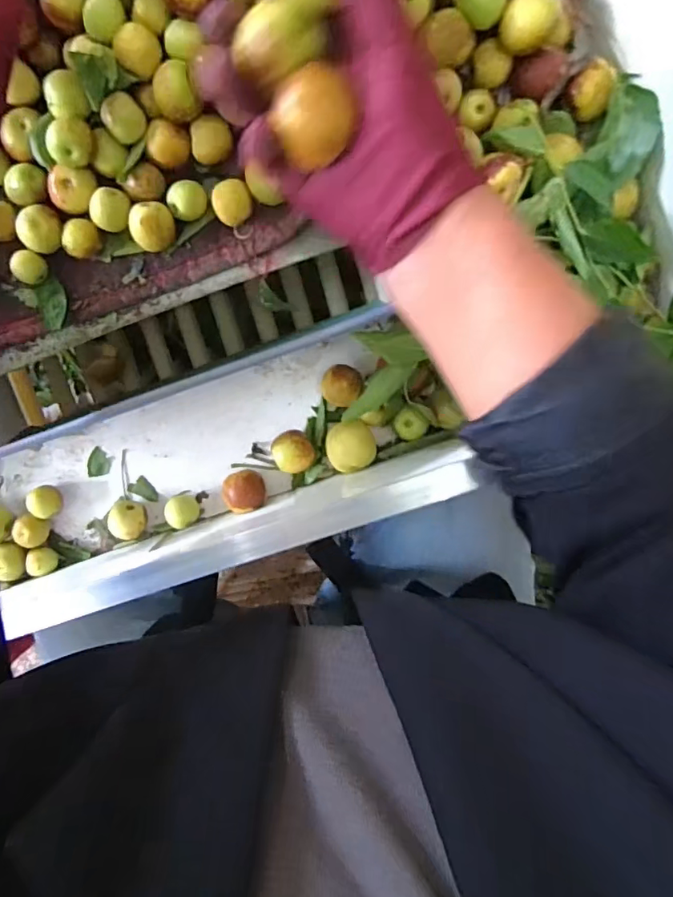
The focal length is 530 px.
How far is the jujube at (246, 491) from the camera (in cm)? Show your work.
Endpoints: (220, 491), (266, 491)
Actual span ≈ 3.9 cm
Span in the image = 266 - 220 = 46 px
Distance from the camera = focal length × actual span / span in the image = 530 × 3.9 / 46 = 44.9 cm
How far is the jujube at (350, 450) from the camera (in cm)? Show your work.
Endpoints: (350, 421), (350, 473)
Actual span ≈ 4.3 cm
Span in the image = 473 - 421 = 52 px
Distance from the camera = focal length × actual span / span in the image = 530 × 4.3 / 52 = 43.8 cm
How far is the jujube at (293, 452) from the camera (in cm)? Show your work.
Endpoints: (270, 453), (316, 453)
Actual span ≈ 3.8 cm
Span in the image = 316 - 270 = 46 px
Distance from the camera = focal length × actual span / span in the image = 530 × 3.8 / 46 = 43.8 cm
